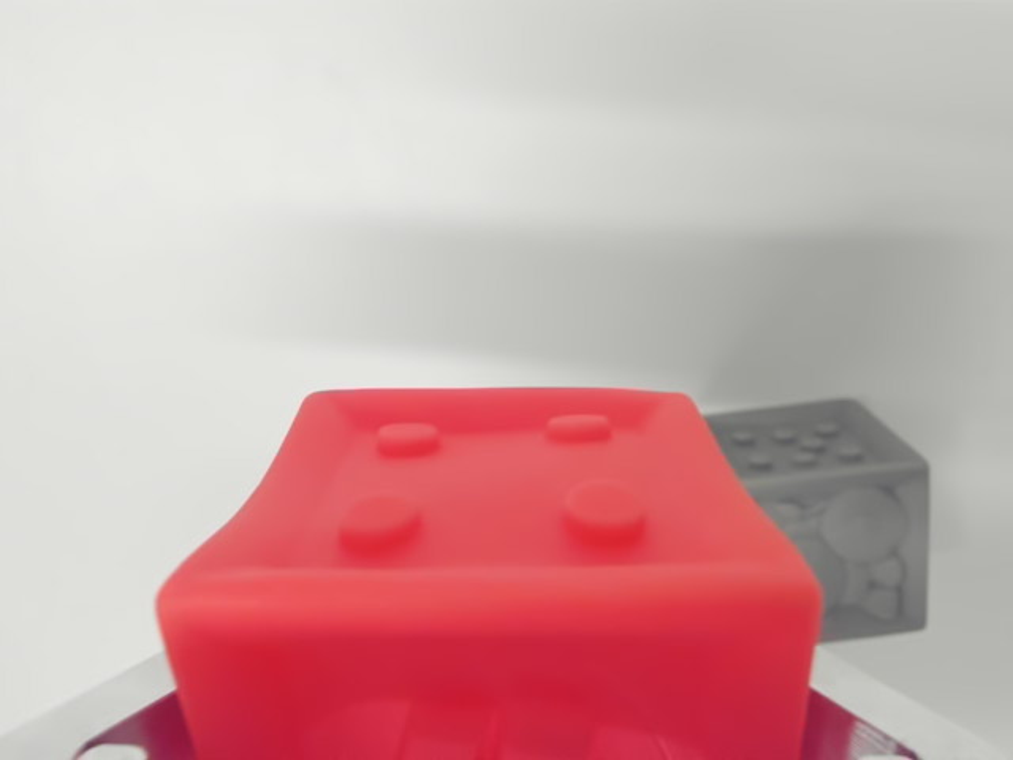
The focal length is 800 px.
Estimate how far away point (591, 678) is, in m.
0.070
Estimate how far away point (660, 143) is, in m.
0.245
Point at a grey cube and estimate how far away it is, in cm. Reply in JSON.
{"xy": [828, 471], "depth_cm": 22.1}
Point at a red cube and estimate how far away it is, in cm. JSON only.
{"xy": [523, 573], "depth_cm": 6.9}
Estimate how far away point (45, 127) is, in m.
0.245
